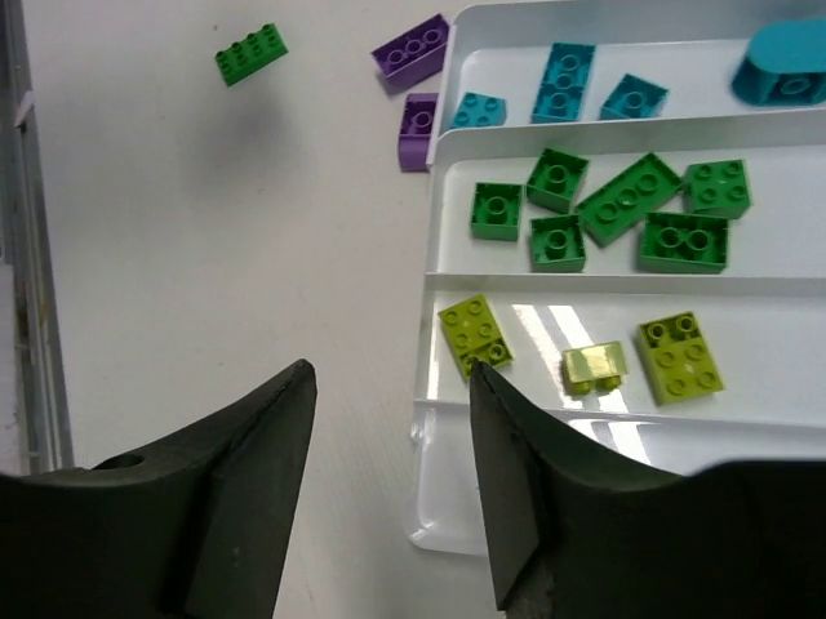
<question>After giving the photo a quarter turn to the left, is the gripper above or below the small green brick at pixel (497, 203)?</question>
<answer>Below</answer>
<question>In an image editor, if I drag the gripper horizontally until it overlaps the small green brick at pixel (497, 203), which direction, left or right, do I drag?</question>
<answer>Right</answer>
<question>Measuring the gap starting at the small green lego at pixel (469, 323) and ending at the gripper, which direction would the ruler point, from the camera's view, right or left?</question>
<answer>Left</answer>
